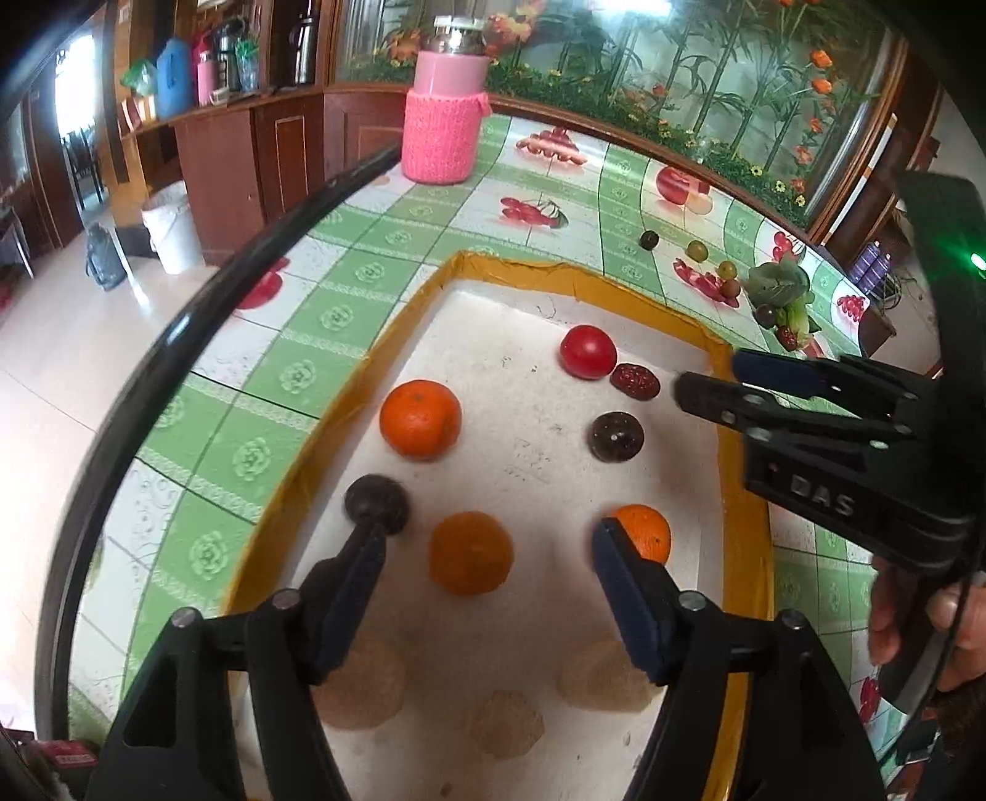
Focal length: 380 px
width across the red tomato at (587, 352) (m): 0.033
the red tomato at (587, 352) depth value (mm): 195
